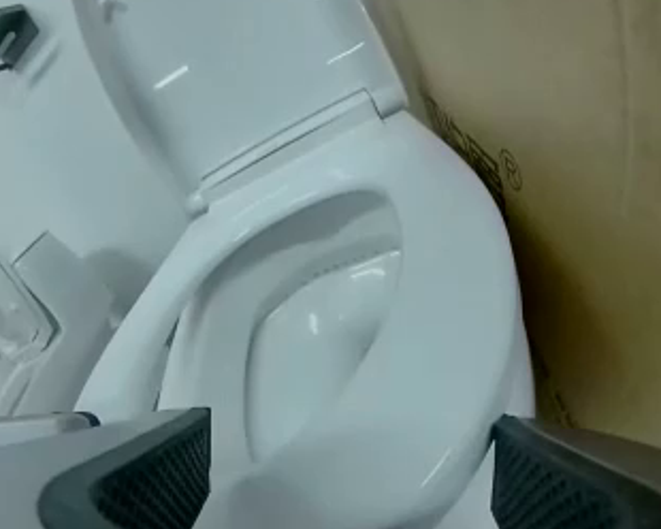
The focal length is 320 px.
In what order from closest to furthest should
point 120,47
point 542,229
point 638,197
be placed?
point 638,197 → point 542,229 → point 120,47

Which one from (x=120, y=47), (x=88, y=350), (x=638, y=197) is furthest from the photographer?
(x=88, y=350)

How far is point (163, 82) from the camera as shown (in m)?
0.434

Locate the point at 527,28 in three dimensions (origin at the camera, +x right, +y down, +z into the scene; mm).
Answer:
(96, -118, 122)

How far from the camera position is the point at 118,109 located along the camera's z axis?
1.356ft

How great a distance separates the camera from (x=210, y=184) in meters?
0.494

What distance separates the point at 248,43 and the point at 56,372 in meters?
0.937

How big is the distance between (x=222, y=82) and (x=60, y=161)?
724 mm

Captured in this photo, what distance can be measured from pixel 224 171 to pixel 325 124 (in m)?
0.176

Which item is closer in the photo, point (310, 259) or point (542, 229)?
point (542, 229)

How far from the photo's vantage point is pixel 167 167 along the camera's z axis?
480mm

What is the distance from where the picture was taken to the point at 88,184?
83.7cm

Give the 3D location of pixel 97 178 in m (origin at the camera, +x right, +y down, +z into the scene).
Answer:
(-0.688, -0.253, 0.825)

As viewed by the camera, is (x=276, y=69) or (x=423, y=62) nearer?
(x=423, y=62)

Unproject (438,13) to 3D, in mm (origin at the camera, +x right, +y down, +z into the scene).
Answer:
(90, -216, 227)

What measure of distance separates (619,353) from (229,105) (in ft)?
1.767

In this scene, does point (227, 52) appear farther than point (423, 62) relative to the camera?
Yes

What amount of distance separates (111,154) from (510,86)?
965 mm

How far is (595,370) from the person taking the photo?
181 millimetres

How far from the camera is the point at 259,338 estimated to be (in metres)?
0.450

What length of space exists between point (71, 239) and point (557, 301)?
131.8 centimetres

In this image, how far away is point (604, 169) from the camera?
0.113 metres

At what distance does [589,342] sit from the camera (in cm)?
18.1
